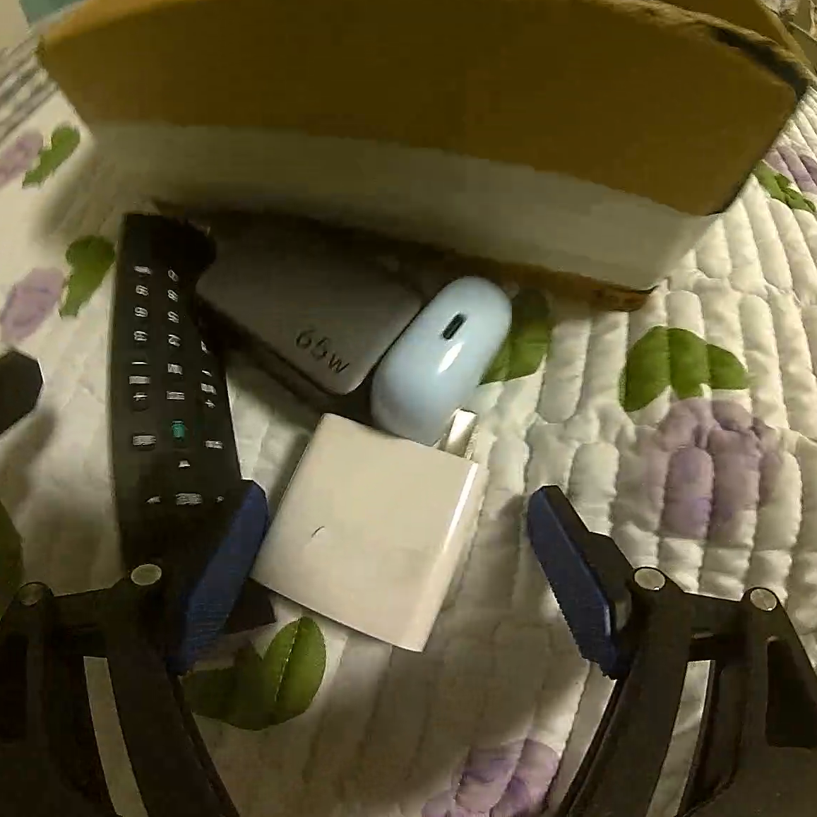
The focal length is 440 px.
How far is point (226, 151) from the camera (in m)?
0.110
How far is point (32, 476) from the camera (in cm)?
11.2
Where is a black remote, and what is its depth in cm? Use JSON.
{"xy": [169, 380], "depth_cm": 11.9}
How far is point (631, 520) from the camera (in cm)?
10.1
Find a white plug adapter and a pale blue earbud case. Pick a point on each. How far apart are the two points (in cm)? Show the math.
White plug adapter: at (370, 526), depth ≈ 10.2 cm
Pale blue earbud case: at (443, 350), depth ≈ 10.2 cm
Gap in the image plane ≈ 4.6 cm
Depth gap = 10.2 − 10.2 = 0.0 cm
Distance = √(gap in the image plane² + depth gap²) = √(4.6² + 0.0²) = 4.6 cm
